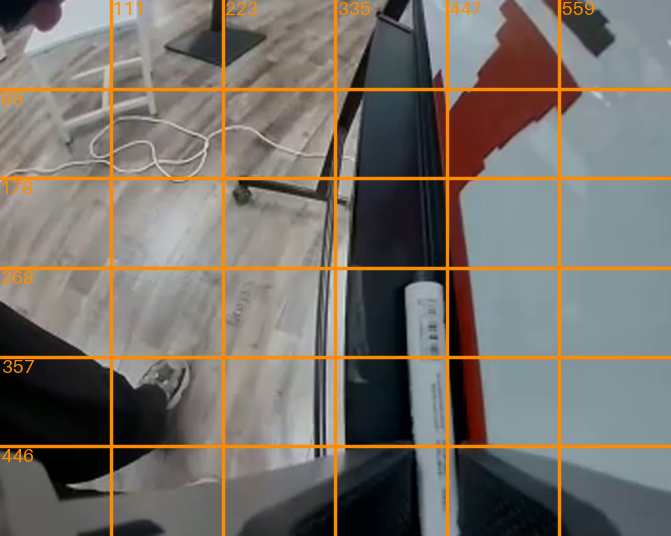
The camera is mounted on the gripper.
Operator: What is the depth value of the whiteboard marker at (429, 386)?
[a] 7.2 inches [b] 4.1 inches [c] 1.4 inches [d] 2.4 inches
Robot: b
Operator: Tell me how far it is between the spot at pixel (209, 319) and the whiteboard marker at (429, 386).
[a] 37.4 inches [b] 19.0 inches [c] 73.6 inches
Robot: a
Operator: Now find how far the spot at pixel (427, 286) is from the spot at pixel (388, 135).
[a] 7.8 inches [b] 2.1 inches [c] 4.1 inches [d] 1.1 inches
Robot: c
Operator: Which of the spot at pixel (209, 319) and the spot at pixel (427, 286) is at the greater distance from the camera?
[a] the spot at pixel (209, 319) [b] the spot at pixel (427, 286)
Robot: a
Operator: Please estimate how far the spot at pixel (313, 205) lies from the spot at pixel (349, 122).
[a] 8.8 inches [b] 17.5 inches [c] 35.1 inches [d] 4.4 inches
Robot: b
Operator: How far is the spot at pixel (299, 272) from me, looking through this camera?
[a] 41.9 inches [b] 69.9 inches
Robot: a
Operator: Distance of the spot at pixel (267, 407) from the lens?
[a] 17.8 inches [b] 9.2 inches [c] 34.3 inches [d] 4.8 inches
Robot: c
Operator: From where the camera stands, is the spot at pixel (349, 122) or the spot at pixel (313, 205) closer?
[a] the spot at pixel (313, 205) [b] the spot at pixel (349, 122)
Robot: b
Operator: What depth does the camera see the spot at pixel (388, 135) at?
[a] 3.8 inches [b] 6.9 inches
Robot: b
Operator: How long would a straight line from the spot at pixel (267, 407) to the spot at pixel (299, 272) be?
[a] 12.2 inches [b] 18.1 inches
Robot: b
